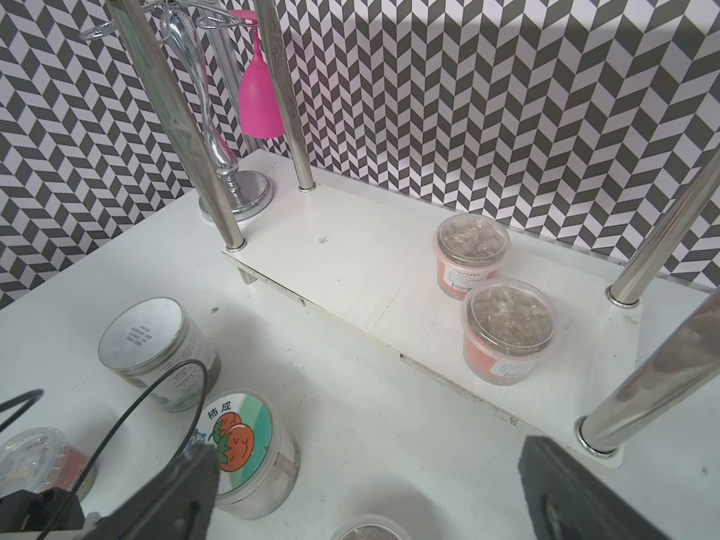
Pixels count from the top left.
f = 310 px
For the fingertips to be even with the tin can at pixel 151,337, the arm must advance 0.19 m.
Relative to the gripper, the tin can at pixel 151,337 is on the left.
